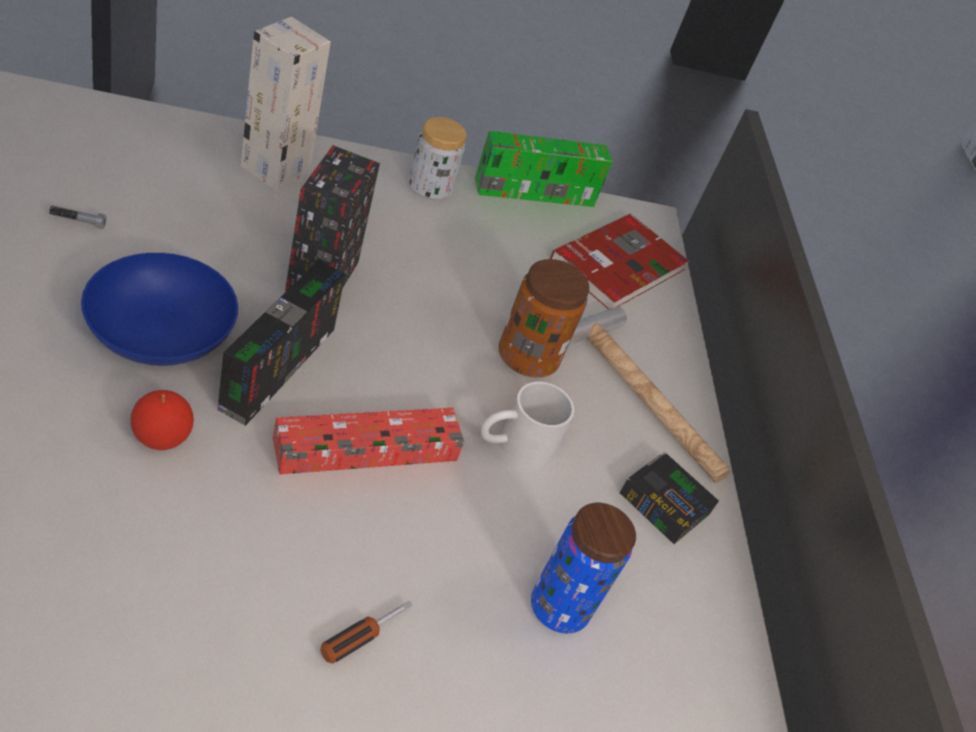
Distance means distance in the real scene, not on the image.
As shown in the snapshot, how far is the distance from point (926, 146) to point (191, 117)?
10.870ft

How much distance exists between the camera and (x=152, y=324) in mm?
1208

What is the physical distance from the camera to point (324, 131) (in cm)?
311.8

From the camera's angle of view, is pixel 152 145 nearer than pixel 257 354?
No

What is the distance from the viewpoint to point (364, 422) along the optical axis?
3.758 ft

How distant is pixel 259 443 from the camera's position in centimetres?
113.8

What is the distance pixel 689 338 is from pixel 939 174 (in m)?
2.892

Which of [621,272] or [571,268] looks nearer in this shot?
[571,268]

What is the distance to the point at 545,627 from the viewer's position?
3.519 feet

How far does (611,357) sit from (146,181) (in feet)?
2.130

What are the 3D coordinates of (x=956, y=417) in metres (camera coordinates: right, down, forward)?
(1.318, 0.146, 2.953)

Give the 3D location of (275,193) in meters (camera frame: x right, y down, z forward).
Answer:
(-0.288, -0.233, 1.424)

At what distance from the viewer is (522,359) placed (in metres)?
1.284

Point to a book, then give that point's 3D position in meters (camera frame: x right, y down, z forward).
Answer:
(621, 260), at (0.190, -0.149, 1.487)

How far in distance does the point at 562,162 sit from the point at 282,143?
0.402 metres

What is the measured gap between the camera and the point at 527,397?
121.2 cm

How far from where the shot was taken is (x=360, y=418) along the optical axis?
45.19 inches

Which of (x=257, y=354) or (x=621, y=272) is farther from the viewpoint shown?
(x=621, y=272)
